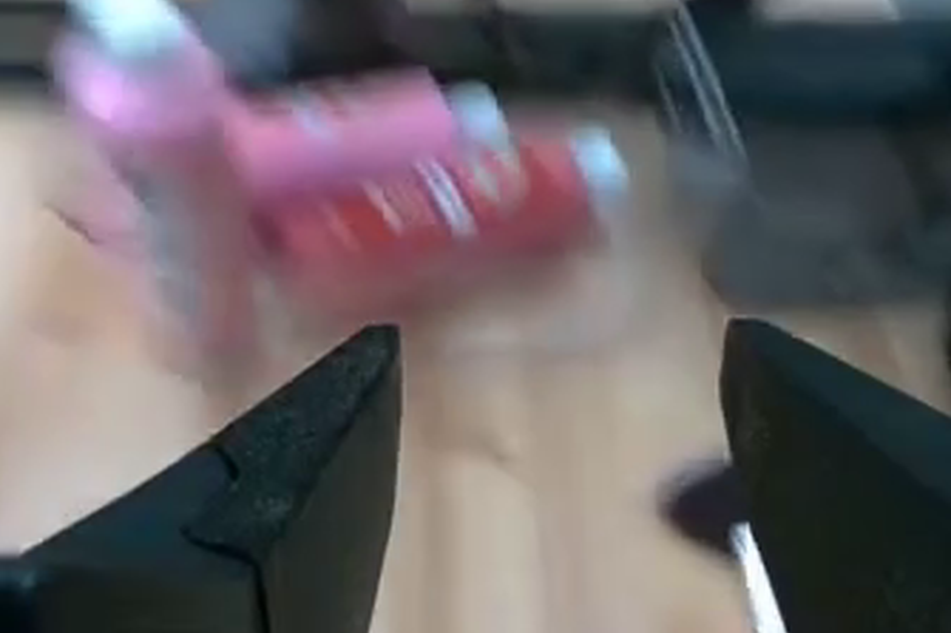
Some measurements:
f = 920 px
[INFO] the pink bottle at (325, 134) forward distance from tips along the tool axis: 10 inches.
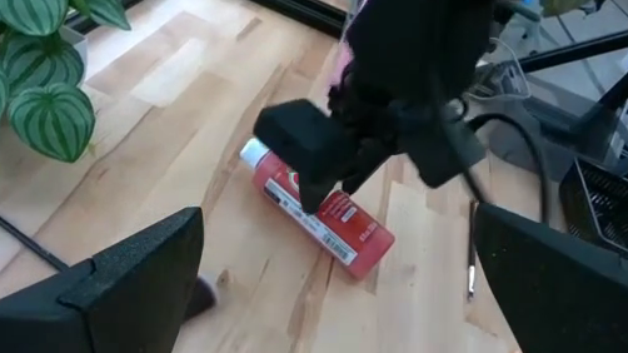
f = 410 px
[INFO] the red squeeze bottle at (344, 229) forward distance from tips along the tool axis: 8 inches.
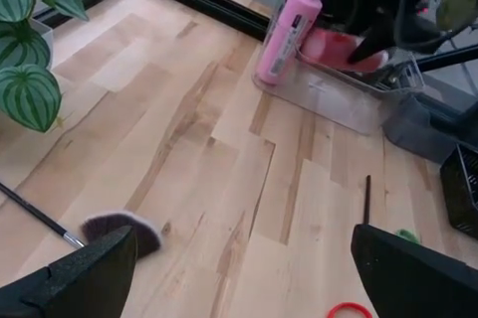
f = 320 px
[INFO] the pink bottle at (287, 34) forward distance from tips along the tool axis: 17 inches.
